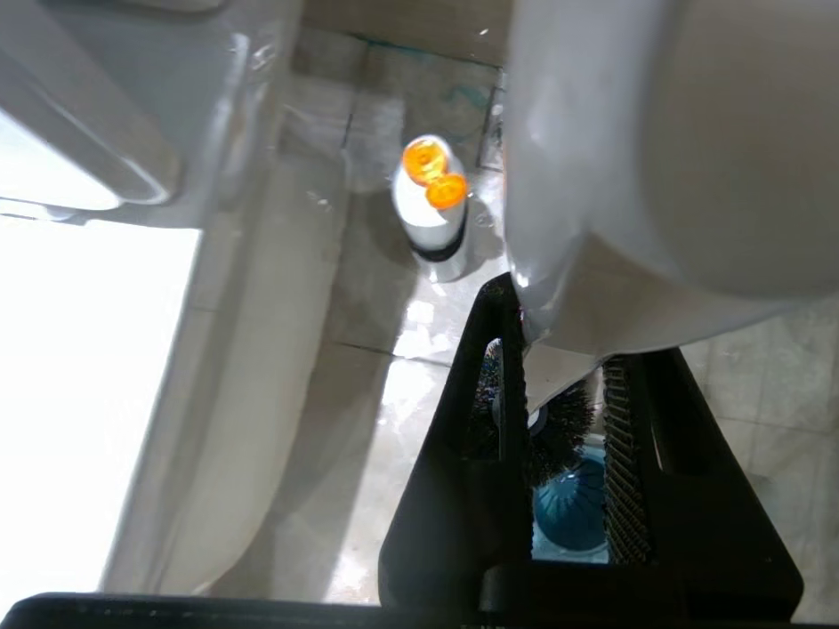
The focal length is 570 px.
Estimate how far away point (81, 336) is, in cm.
24.6
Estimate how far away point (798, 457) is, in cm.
66.2
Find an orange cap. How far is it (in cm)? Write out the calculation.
Position in the image: (425, 158)
Endpoints: (406, 171), (443, 149)
Size in pixels = sqrt((443 - 406)**2 + (171 - 149)**2) = 43 px
Physical size ~ 3.1 cm
Depth = focal length * physical size / size in pixels = 570 * 3.1 / 43 = 41.1 cm
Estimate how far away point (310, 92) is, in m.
0.69
